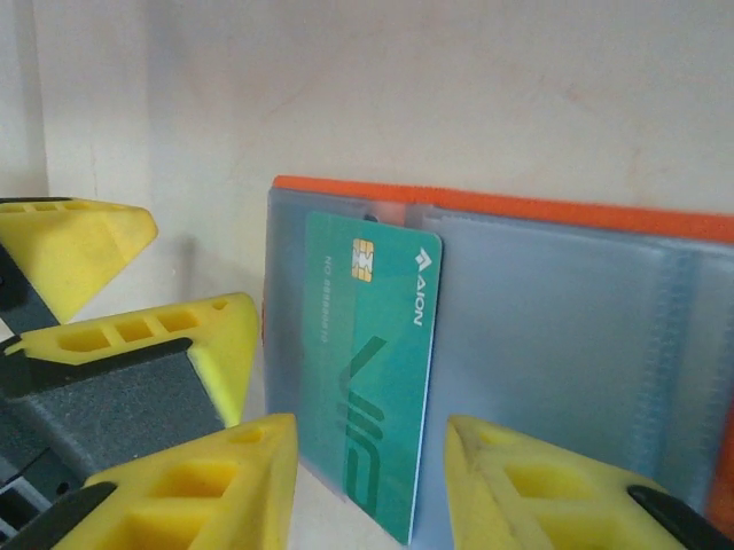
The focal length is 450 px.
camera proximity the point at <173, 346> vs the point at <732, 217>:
The point at <732, 217>
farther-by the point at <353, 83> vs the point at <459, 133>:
2.5 cm
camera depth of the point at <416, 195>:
12.0 cm
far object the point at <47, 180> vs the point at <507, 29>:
The point at <47, 180>
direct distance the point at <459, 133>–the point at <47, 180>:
55.0 cm
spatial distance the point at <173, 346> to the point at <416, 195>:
7.3 cm
